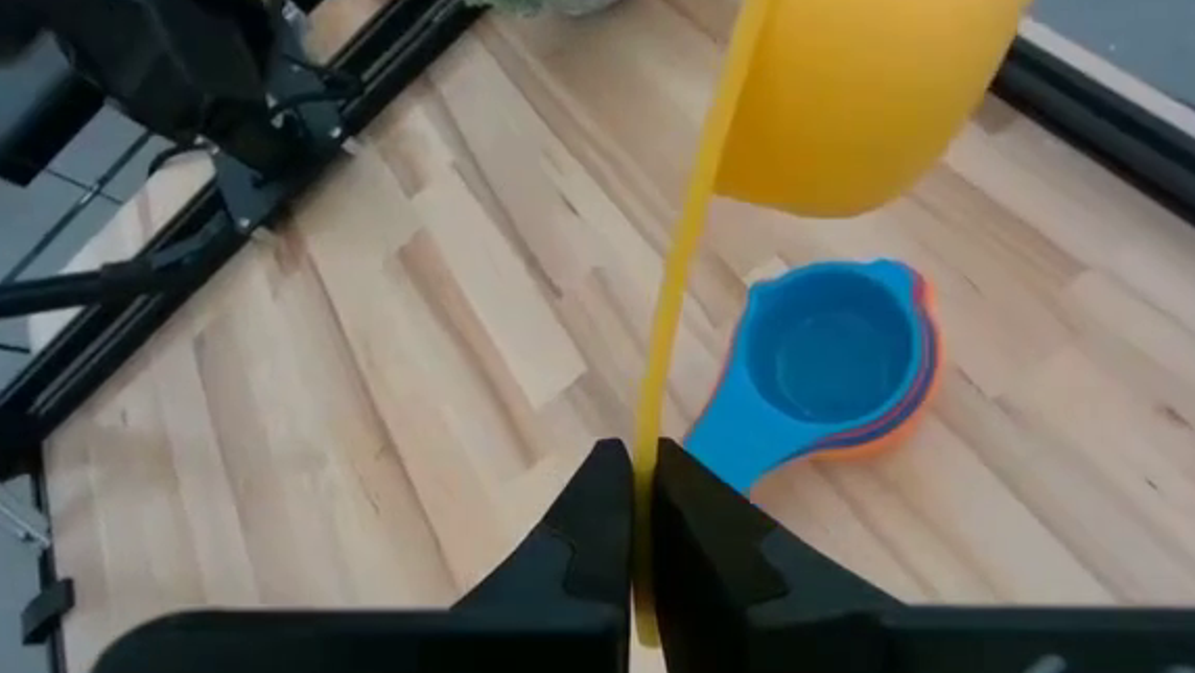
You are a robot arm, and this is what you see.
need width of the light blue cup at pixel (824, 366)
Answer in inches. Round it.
4 inches
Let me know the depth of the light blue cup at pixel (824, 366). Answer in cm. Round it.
31 centimetres
